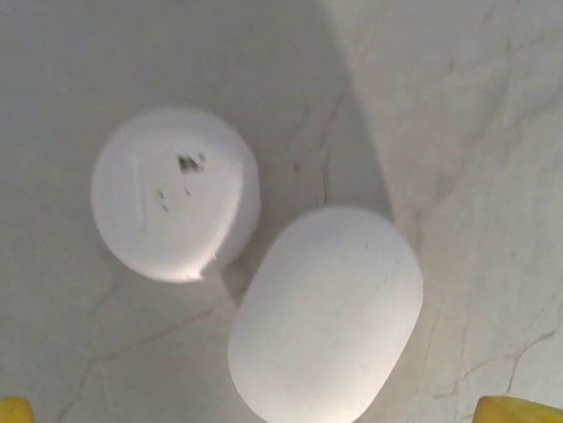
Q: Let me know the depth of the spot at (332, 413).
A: Its depth is about 12.6 centimetres.
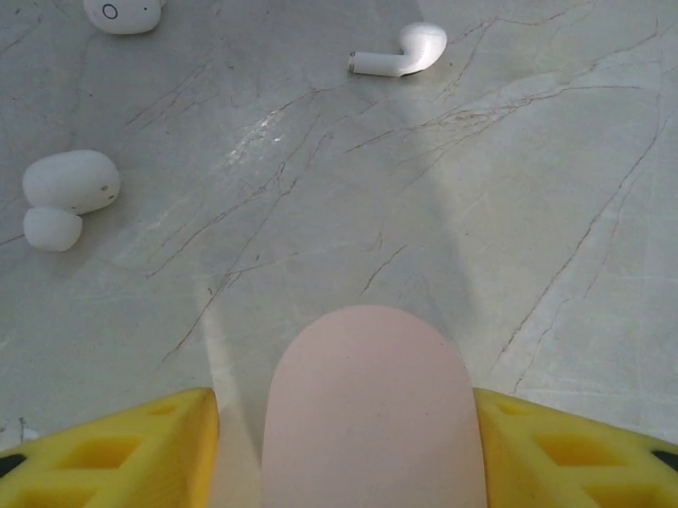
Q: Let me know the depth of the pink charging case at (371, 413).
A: Its depth is about 7.4 centimetres.
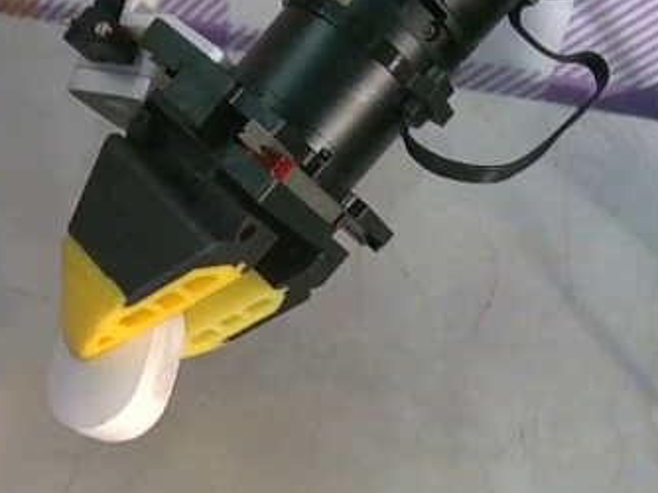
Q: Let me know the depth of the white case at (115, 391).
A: Its depth is about 26.0 centimetres.
